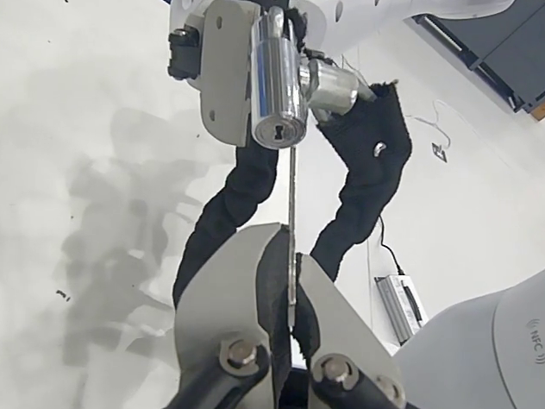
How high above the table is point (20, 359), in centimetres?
0.0 cm.
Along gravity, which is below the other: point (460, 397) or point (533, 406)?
Point (460, 397).
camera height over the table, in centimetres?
33.9 cm.
